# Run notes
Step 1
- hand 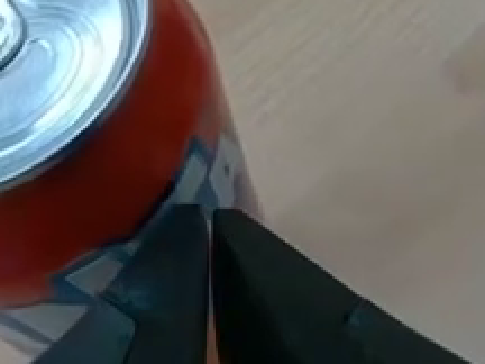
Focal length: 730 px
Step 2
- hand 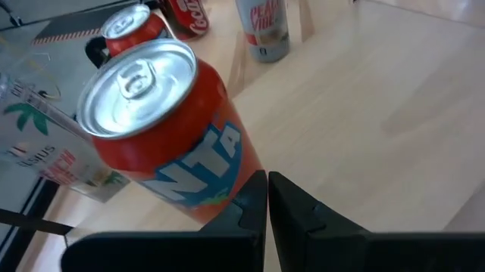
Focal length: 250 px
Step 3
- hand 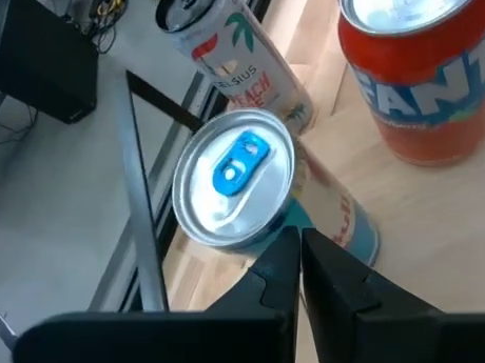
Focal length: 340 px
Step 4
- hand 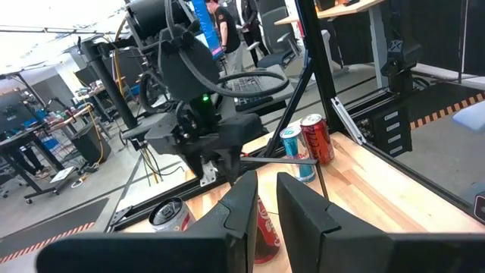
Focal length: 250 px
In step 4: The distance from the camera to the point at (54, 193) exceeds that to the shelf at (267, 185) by 2951 mm.
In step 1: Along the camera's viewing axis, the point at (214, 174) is 120 mm out.
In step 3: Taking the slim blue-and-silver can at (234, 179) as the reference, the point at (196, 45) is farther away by 107 mm.
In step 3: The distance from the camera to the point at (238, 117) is 126 mm.
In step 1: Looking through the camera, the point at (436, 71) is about 233 mm away.
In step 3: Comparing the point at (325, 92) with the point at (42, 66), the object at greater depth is the point at (42, 66).
